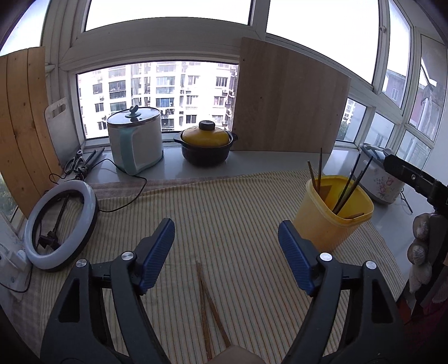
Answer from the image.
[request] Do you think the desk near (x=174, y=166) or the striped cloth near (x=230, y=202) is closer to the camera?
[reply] the striped cloth
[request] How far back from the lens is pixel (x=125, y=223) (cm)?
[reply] roughly 31.3 cm
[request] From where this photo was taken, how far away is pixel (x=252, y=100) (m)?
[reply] roughly 0.541 m
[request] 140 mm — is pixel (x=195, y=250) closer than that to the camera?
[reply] nope
